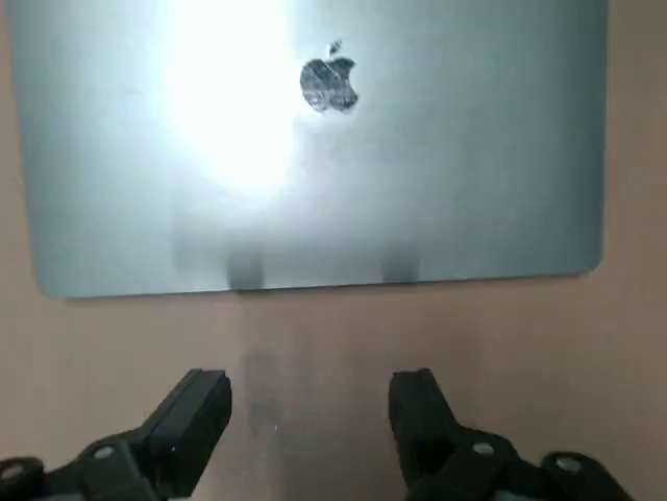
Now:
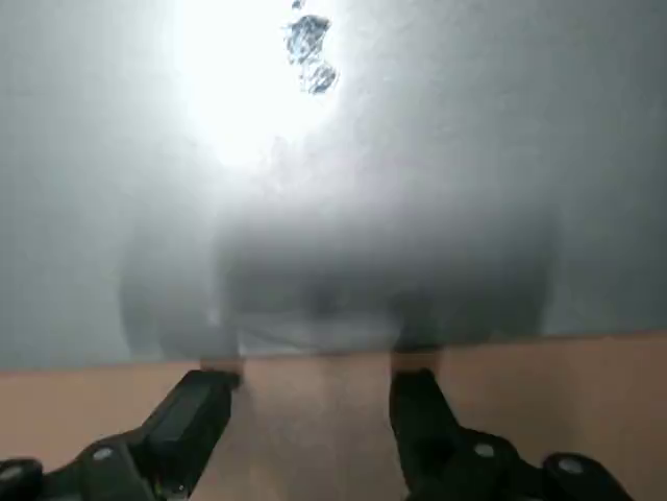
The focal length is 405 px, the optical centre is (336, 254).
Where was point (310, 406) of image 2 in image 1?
[314, 331]
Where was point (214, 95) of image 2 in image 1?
[270, 101]
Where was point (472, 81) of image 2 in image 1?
[441, 112]
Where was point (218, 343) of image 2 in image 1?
[252, 279]
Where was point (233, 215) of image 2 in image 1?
[275, 186]
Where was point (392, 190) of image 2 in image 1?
[385, 178]
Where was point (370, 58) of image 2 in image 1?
[378, 90]
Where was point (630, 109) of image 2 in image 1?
[536, 140]
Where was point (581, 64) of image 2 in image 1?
[508, 109]
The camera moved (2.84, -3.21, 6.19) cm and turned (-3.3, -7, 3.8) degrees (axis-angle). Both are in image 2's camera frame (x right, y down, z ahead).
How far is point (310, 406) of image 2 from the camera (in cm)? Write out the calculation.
In image 1: (314, 331)
Lens distortion: small
Without the rotation = (314, 331) rotated by (3.3, 7, -3.8) degrees = (368, 307)
Disparity in y = 307 - 406 = -99 px
Pixels from centre = 307 - 254 = 53 px
Depth = (focal length * move down - pixels from centre * move ahead) / disparity = (405 * (-3.21) - 53 * 6.19) / (-99) = (-1300.05 - 328.07) / (-99) = -1628.12 / (-99) = 16.4 cm
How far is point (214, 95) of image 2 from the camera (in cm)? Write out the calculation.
In image 1: (270, 101)
Lens distortion: small
Without the rotation = (270, 101) rotated by (3.3, 7, -3.8) degrees = (308, 79)
Disparity in x = 308 - 214 = 94 px
Pixels from centre = 308 - 336 = -28 px
Depth = (focal length * move right - pixels from centre * move ahead) / disparity = (405 * 2.84 - (-28) * 6.19) / 94 = (1150.2 - (-173.32)) / 94 = 1323.52 / 94 = 14.1 cm
